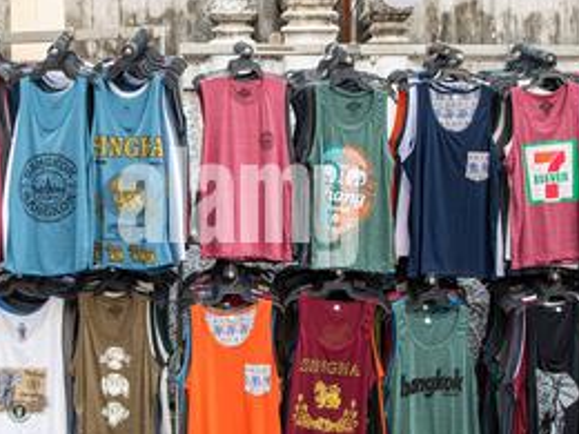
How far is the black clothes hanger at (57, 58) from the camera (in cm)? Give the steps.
Opposite edges: (34, 68), (81, 68)
Real size ~ 27.2 cm
Size in pixels = 81 - 34 = 47 px
Focal length ~ 890 px
Distance = focal length * real size / size in pixels = 890 * 27.2 / 47 = 515.1 cm
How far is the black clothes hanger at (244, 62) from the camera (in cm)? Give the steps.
Opposite edges: (243, 40), (243, 79)
Real size ~ 22.4 cm
Size in pixels = 79 - 40 = 39 px
Distance = focal length * real size / size in pixels = 890 * 22.4 / 39 = 511.2 cm
